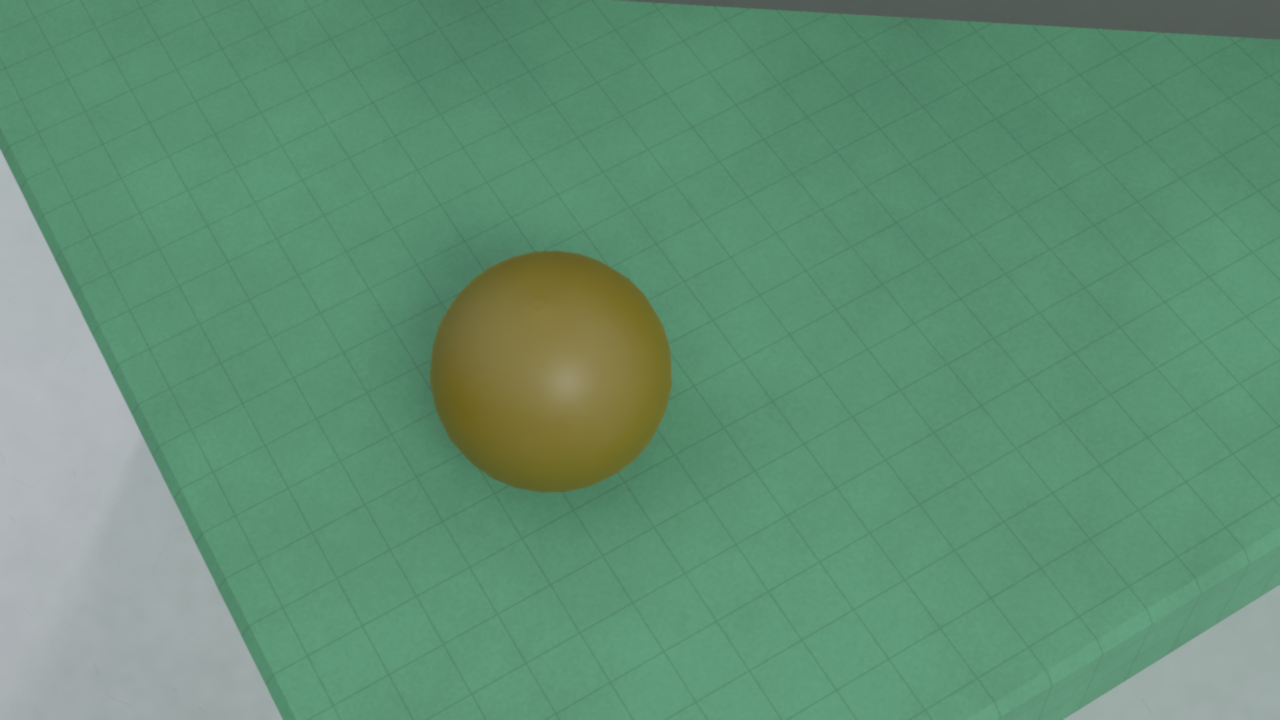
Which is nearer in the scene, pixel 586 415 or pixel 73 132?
pixel 586 415

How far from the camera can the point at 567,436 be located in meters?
0.27

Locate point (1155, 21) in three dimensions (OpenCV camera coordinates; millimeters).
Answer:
(101, -66, 339)

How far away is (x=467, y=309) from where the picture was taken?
0.27 metres

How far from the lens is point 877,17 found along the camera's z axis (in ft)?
1.14

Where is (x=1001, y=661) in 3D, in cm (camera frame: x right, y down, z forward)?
(5.8, 4.8, 27.6)

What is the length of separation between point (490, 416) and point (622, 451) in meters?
0.02

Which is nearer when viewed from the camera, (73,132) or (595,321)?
(595,321)

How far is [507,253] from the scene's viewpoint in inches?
12.72

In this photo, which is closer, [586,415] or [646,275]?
[586,415]

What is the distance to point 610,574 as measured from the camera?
0.944 ft

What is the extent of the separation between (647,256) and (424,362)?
0.05 meters

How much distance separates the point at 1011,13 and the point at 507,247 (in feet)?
0.36

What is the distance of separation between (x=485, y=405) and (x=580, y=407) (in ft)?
0.05

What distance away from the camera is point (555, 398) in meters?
0.27

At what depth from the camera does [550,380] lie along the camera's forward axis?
26.6cm

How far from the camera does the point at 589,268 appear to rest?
27.7 centimetres

